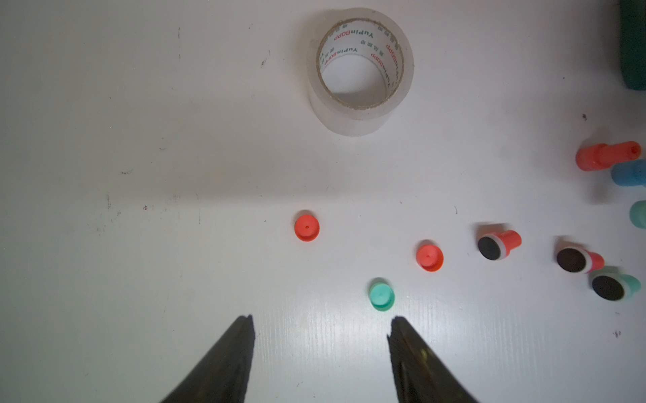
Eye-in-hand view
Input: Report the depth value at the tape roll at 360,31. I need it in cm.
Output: 21.7 cm
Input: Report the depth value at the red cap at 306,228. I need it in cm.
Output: 23.8 cm
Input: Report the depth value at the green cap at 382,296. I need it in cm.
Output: 23.8 cm
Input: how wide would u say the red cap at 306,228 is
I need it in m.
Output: 0.026 m
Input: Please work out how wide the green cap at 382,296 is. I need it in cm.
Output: 2.6 cm
